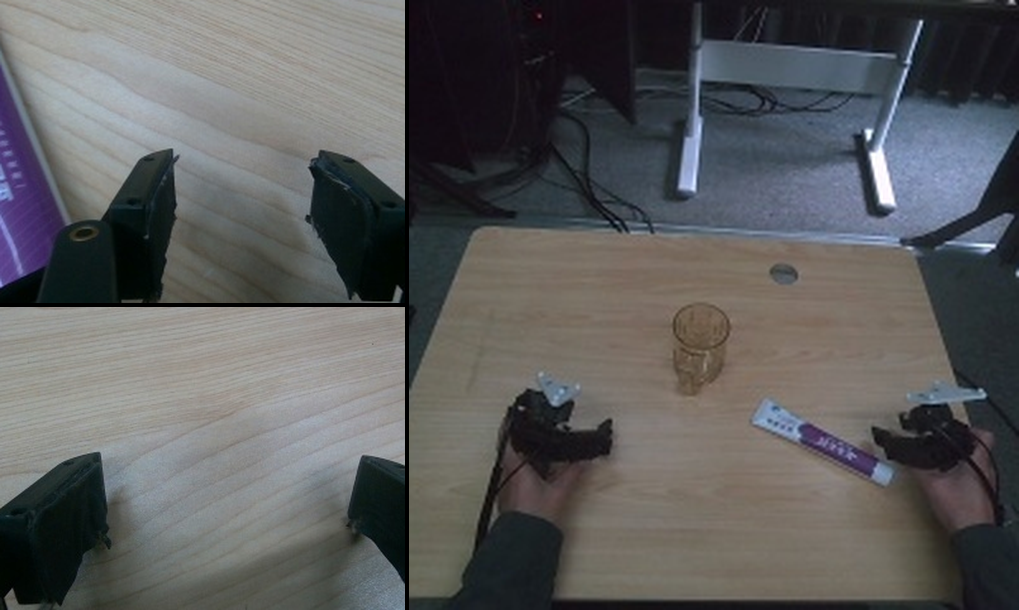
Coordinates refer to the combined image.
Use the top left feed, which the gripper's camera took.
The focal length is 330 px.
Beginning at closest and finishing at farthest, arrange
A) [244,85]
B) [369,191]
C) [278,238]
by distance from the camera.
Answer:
1. [369,191]
2. [278,238]
3. [244,85]

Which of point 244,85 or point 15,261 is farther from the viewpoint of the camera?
point 244,85

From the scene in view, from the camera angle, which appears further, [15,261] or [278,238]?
[278,238]

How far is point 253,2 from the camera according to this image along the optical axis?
15.8 cm

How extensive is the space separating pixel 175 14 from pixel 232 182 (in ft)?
0.28

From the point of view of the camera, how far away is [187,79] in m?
0.14

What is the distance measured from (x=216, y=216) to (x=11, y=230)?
6.3 centimetres

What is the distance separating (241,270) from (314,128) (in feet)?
0.21

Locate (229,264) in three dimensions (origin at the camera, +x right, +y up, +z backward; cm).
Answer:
(0.9, -3.9, -11.1)

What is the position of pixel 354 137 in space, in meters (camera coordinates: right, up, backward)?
(0.061, 0.006, -0.130)

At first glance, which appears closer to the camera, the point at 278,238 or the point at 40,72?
the point at 278,238

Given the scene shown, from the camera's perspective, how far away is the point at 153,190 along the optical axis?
0.249 feet

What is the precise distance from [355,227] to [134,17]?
5.20 inches

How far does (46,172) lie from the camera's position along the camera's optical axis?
0.11 metres

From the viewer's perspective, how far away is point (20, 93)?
0.14 metres

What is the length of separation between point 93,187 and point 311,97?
0.09 m

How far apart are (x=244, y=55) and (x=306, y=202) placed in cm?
6.9

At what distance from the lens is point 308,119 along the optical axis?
0.437ft

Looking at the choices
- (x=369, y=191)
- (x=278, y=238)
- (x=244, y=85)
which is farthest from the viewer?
(x=244, y=85)

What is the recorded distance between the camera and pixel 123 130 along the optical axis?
0.431 ft

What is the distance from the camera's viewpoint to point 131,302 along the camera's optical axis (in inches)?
4.20

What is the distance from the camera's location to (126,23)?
0.15 m

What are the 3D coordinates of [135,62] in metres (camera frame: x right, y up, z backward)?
(-0.029, 0.038, -0.144)
